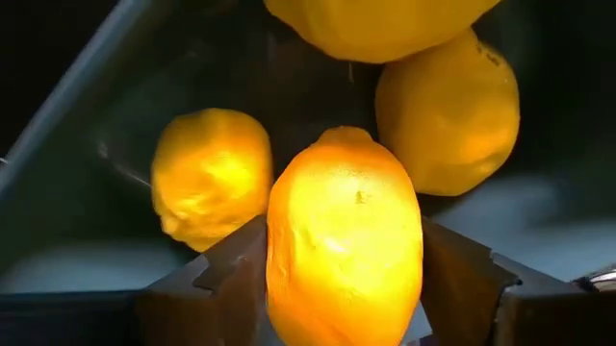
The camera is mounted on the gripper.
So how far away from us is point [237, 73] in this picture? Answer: around 0.12 m
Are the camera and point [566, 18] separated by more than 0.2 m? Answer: no
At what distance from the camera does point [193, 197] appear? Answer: around 0.10 m
